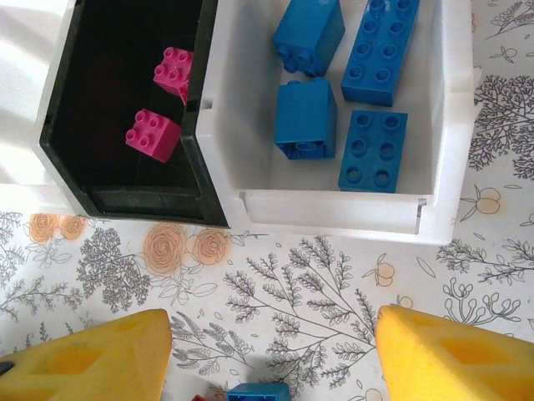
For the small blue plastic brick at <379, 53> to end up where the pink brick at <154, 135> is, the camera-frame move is 0.16 metres left, 0.04 metres down and 0.05 metres forward.
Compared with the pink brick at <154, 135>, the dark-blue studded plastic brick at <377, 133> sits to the right in the photo.
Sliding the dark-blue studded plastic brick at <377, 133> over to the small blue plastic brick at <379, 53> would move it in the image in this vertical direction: up.
